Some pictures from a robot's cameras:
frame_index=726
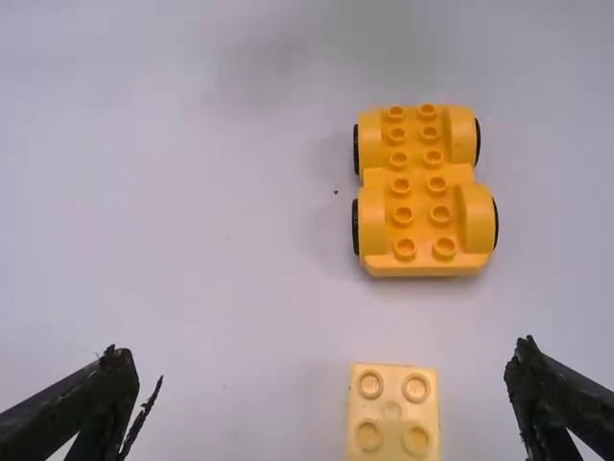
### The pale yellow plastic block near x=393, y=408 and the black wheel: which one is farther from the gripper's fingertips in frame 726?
the black wheel

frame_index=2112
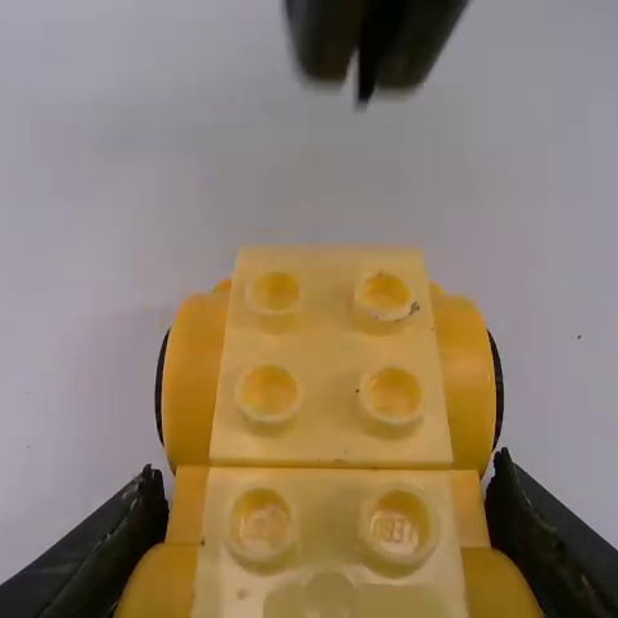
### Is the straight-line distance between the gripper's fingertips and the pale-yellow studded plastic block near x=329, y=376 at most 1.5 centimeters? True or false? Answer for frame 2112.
false

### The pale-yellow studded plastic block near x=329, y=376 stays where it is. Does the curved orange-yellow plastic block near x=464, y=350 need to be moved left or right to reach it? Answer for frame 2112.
left

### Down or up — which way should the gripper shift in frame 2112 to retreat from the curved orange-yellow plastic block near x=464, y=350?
down

